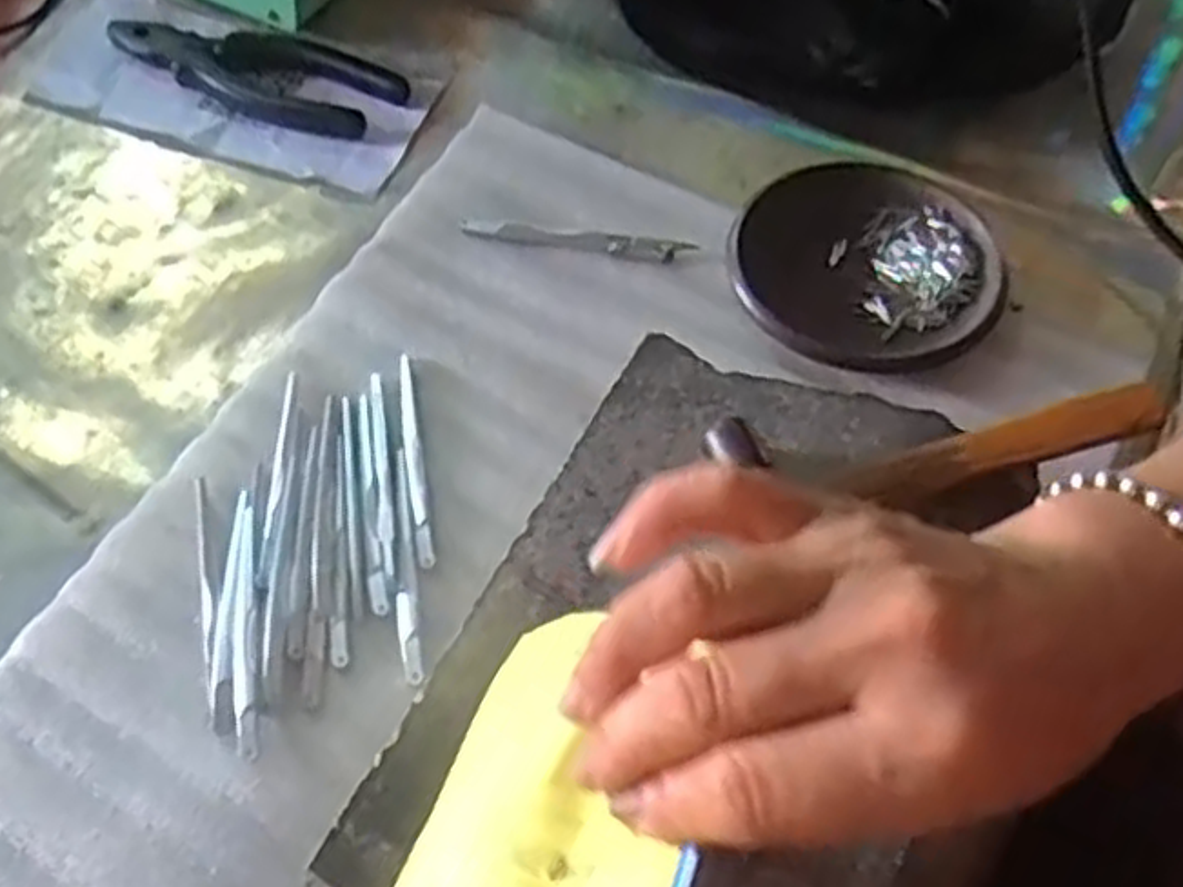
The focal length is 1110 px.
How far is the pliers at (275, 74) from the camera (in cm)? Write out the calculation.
Opposite edges: (106, 29), (407, 107)
Real size across the line of sight ≈ 16.0 cm
Apparent size = √((407 - 106)² + (107 - 29)²) = 311 px
Distance = focal length · real size / apparent size = 1110 · 16.0 / 311 = 57.1 cm
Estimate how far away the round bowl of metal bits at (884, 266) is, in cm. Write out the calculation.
Opposite edges: (727, 266), (1006, 268)
Real size across the line of sight ≈ 12.0 cm
Apparent size = √((1006 - 727)² + (268 - 266)²) = 279 px
Distance = focal length · real size / apparent size = 1110 · 12.0 / 279 = 47.7 cm
